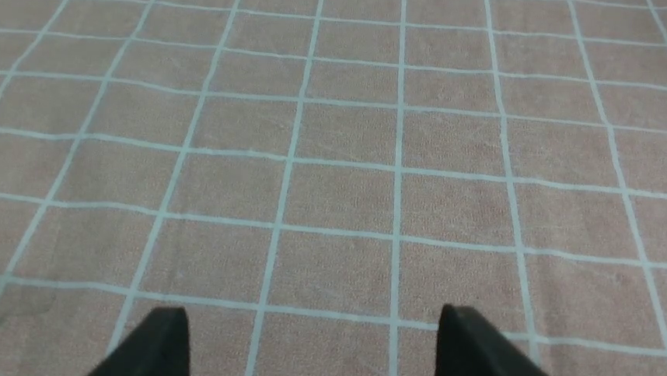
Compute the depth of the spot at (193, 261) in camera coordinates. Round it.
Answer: 0.27 m.
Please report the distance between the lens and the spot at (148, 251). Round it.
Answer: 0.27 m.
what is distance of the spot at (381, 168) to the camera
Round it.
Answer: 0.31 m.
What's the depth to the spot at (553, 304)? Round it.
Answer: 0.27 m.
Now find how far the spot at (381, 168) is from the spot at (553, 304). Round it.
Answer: 0.09 m.
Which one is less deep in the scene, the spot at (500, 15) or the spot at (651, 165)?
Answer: The spot at (651, 165).
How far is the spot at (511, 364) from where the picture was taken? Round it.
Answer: 0.10 m.
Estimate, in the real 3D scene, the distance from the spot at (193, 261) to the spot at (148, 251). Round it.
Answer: 0.02 m.
